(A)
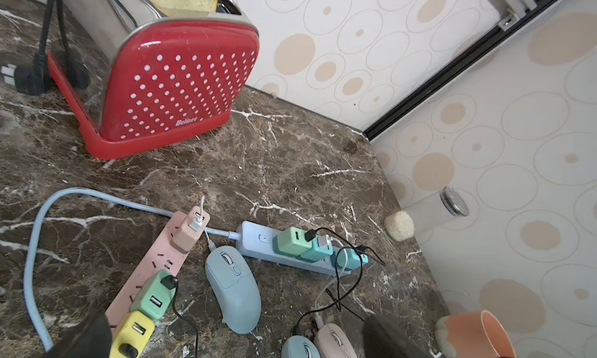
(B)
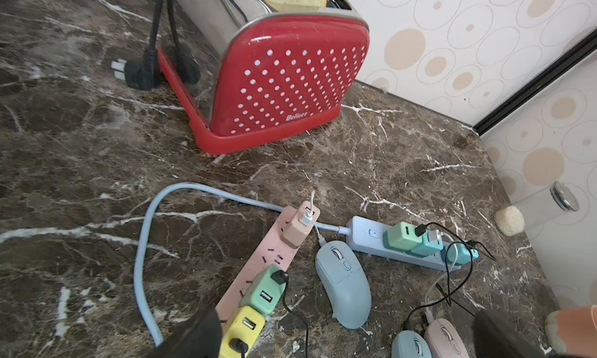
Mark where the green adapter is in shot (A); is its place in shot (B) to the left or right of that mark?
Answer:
right
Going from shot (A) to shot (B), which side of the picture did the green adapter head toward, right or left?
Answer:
right
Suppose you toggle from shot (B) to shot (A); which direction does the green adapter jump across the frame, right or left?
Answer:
left
